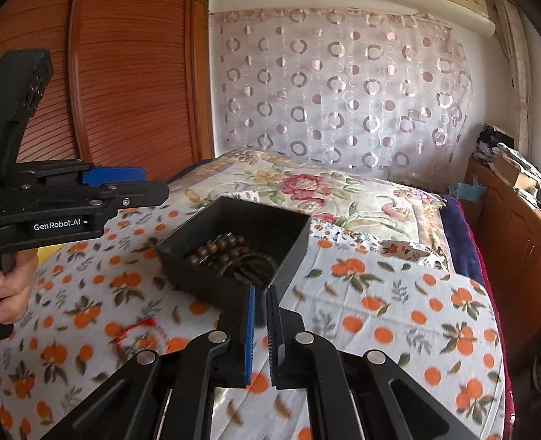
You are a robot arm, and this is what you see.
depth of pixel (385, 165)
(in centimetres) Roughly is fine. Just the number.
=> 182
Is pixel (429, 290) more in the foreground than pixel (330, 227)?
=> Yes
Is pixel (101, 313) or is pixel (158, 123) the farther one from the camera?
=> pixel (158, 123)
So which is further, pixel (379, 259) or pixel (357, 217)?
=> pixel (357, 217)
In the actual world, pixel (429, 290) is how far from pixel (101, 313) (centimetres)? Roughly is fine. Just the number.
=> 40
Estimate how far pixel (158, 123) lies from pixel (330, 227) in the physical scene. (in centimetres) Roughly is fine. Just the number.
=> 95
